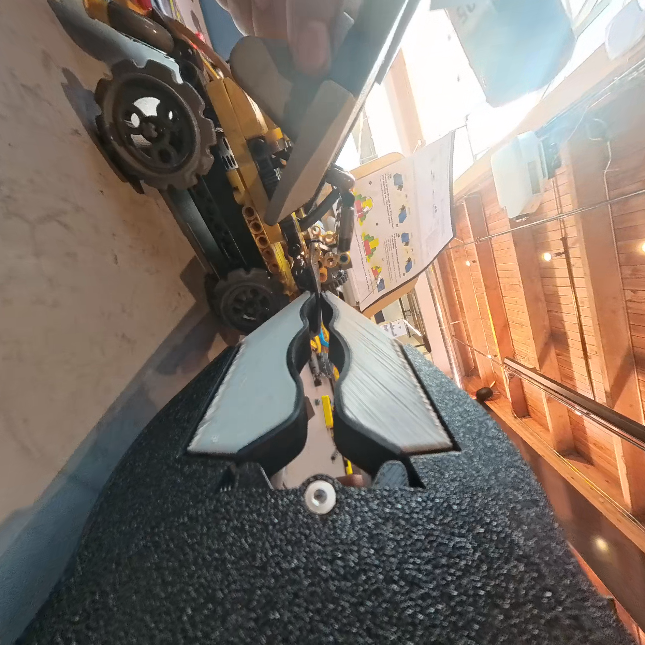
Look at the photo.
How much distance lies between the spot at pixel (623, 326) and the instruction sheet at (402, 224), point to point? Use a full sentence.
The actual distance between the spot at pixel (623, 326) and the instruction sheet at (402, 224) is close to 394.2 centimeters.
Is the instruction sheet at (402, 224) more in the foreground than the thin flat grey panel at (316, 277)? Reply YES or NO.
NO.
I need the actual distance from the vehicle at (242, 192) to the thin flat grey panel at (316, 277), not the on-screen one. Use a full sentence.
The real-world distance between the vehicle at (242, 192) and the thin flat grey panel at (316, 277) is approximately 5.4 centimeters.
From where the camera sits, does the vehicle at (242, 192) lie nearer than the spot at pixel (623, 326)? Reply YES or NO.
YES.
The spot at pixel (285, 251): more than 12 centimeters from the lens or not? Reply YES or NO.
YES.
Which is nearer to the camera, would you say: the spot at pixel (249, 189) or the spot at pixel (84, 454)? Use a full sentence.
Of the spot at pixel (249, 189) and the spot at pixel (84, 454), the camera is closer to the spot at pixel (84, 454).
